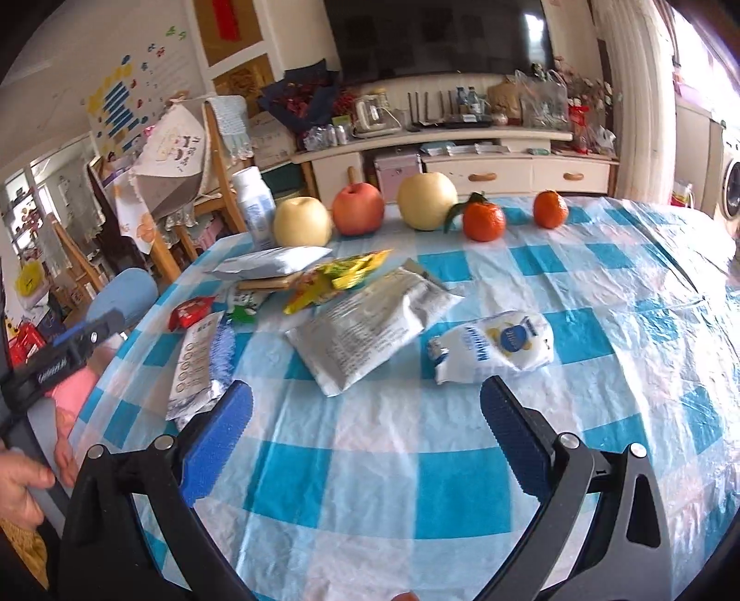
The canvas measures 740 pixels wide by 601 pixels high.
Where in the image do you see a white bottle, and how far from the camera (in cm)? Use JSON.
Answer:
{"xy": [251, 205], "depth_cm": 35.1}

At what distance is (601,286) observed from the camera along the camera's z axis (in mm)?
215

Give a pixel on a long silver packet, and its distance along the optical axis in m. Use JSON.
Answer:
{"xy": [196, 364], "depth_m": 0.220}

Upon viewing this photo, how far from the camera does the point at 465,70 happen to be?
42.12 inches

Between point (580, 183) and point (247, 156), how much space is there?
1779 mm

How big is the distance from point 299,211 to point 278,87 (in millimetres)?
1364

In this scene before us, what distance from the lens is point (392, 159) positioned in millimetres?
1200

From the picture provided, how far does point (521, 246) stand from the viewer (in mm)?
296

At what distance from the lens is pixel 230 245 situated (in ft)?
1.617

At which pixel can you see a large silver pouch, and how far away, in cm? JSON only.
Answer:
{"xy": [370, 328], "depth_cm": 22.0}

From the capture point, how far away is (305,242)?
1.168ft

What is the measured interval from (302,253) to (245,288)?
0.238 feet

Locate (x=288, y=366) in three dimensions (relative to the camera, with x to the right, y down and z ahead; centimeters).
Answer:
(-6.6, 5.5, 23.2)

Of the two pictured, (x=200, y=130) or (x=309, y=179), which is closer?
(x=200, y=130)

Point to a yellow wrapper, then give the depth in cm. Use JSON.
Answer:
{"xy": [337, 277], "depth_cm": 25.0}

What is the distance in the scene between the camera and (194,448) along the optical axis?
0.204ft

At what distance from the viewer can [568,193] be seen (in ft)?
3.839

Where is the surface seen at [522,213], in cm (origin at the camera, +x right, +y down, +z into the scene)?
(23.0, -13.0, 35.6)

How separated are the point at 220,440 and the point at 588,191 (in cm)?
178.2

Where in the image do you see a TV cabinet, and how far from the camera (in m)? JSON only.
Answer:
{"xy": [463, 161], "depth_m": 1.171}

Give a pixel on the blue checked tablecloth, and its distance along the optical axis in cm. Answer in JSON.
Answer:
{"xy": [370, 481], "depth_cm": 14.7}

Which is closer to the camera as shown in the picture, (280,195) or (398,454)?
(398,454)

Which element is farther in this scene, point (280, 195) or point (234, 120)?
point (280, 195)
